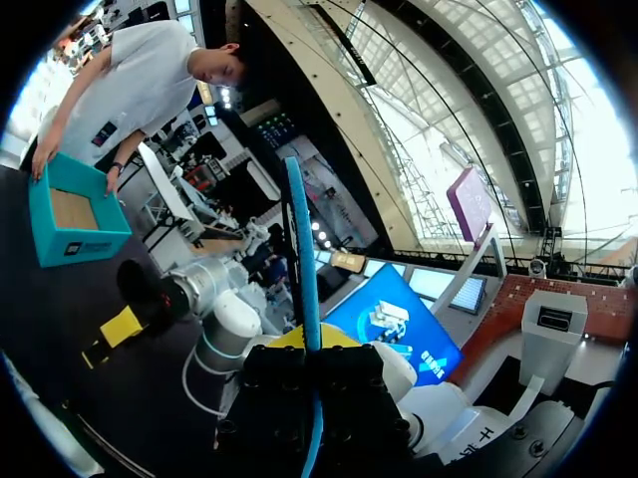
Under 0.59 feet from the camera, the surface at <213, 313>? Reply YES or NO.
NO.

i need the depth for the surface at <338, 181>
Measure in feet.
About 22.2 feet.

At what distance from the camera does the surface at <272, 334> appear (feet)?
About 6.1 feet.

If you measured straight from the surface at <293, 388> to the surface at <231, 104> with a ruler, what would you get (feet)?
About 26.9 feet.

Tell me: the surface at <293, 388> or the surface at <257, 102>, which is nearer the camera?
The surface at <293, 388>.

Find the distance between the surface at <231, 104> and the camera. Measure in feet.
About 19.1 feet.

I'm wondering how far the surface at <272, 334> is from the surface at <338, 181>. Measure in feet.
About 19.1 feet.

